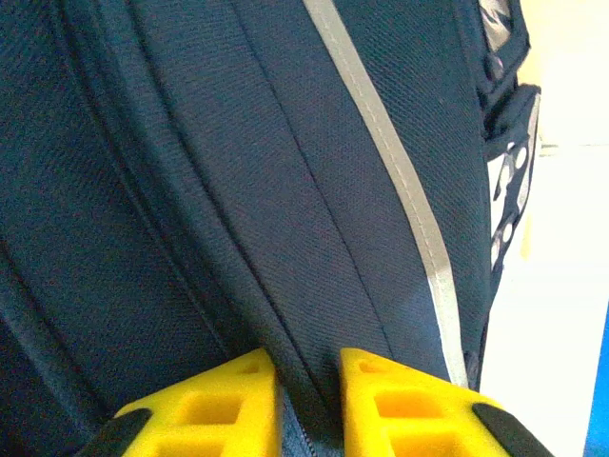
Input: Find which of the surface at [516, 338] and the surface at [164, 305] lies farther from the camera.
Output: It's the surface at [516, 338].
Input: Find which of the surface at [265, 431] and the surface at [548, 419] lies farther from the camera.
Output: It's the surface at [548, 419].
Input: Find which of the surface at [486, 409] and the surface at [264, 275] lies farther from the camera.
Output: It's the surface at [264, 275].
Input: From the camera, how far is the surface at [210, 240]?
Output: Roughly 0.077 m.
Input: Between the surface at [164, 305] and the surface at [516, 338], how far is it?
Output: It's about 0.748 m.
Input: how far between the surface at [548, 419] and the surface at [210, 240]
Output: They're about 0.761 m apart.
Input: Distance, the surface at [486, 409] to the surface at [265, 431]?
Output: roughly 0.037 m
